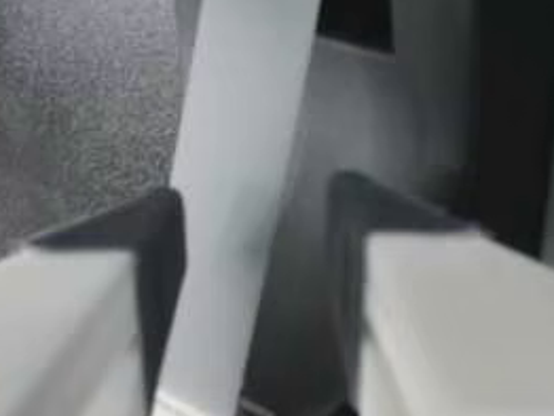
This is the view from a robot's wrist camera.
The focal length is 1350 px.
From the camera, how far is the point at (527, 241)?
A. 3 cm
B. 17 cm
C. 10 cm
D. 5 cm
B
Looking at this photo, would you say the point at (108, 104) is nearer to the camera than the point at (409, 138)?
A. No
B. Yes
A
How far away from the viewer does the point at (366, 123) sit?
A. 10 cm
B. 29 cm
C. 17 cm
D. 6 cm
C
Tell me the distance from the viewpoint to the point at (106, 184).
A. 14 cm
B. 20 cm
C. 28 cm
C
